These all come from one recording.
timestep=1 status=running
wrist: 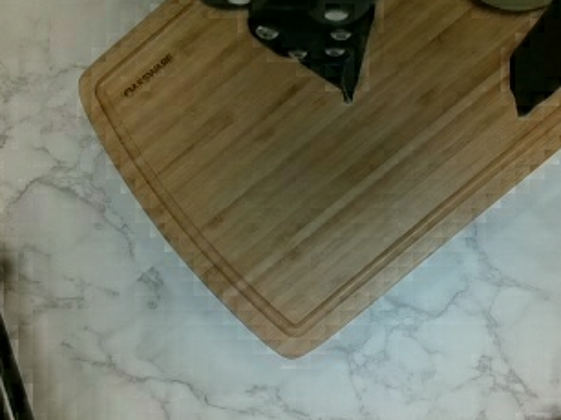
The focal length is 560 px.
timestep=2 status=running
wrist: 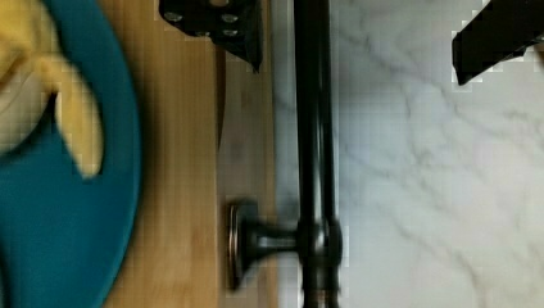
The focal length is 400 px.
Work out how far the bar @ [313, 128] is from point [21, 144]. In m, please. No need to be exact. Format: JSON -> {"value_m": 0.16}
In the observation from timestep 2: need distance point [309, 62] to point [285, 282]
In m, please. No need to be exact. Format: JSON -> {"value_m": 0.18}
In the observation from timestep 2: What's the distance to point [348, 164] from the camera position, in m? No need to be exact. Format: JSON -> {"value_m": 0.32}
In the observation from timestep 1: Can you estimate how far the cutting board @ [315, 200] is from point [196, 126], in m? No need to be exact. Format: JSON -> {"value_m": 0.11}
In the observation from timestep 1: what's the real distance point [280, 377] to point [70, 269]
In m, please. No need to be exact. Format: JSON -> {"value_m": 0.20}
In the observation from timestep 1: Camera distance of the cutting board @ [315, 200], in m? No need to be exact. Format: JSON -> {"value_m": 0.44}
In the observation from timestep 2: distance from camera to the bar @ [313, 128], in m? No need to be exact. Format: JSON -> {"value_m": 0.23}
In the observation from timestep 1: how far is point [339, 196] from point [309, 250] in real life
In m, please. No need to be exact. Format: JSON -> {"value_m": 0.05}
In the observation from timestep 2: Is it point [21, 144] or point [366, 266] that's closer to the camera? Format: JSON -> {"value": "point [21, 144]"}
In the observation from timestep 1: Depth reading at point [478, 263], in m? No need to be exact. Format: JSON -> {"value_m": 0.43}
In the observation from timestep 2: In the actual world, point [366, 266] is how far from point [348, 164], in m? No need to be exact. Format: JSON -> {"value_m": 0.08}
